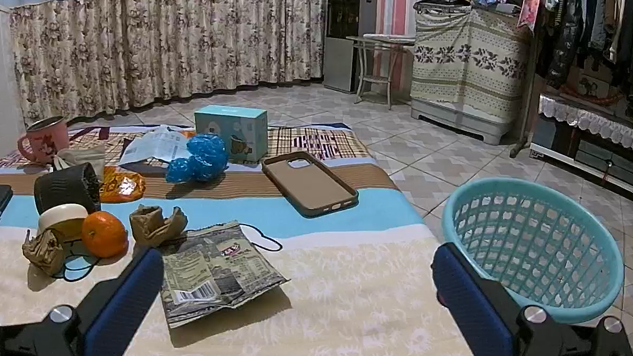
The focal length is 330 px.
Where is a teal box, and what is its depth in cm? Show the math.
Position in the image: (232, 133)
Endpoints: (197, 131), (267, 137)
Size in the image = √((267 − 197)² + (137 − 131)²) = 70 px
Physical size ≈ 11.3 cm
Distance = focal length × physical size ÷ size in the image = 330 × 11.3 ÷ 70 = 53.3 cm
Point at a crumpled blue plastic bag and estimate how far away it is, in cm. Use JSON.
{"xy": [200, 160], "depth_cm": 41.4}
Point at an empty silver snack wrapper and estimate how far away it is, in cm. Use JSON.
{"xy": [216, 269], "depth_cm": 25.6}
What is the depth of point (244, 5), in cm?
262.4
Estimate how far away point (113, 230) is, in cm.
27.3
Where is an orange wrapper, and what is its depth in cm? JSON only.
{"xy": [123, 186], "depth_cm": 38.2}
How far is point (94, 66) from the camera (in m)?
2.017
